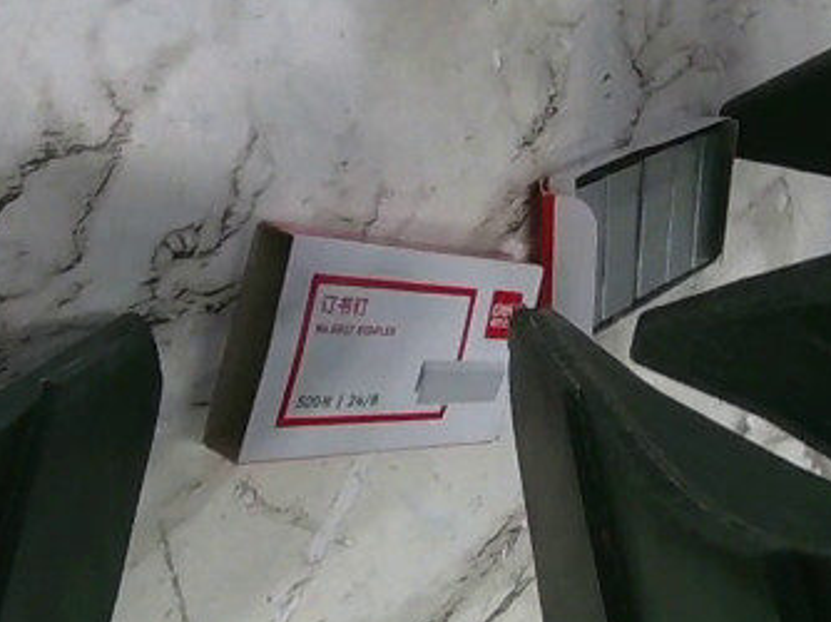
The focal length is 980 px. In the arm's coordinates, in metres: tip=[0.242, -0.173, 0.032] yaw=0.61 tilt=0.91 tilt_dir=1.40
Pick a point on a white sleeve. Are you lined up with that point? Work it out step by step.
White sleeve: at (369, 347)
Where the gripper would land if lowered vertically: (283, 309)
Gap right in the picture ≈ 0.019 m
Gap up in the picture ≈ -0.012 m
Picture right, in the arm's axes = (cos(yaw), sin(yaw)) = (cos(0.61), sin(0.61)) = (0.820, 0.573)
Picture up, in the arm's axes = (-sin(yaw), cos(yaw)) = (-0.573, 0.820)
Move = gap right · picture right + gap up · picture up = 0.019 · (0.820, 0.573) + (-0.012) · (-0.573, 0.820) = (0.022, 0.001) m
New position = tip + move = (0.242, -0.173) + (0.022, 0.001) = (0.264, -0.172) m
Distance to move = √(0.022² + 0.001²) = 0.022 m
Lined up (within 0.02 m)? 0.022 ≥ 0.02, so no
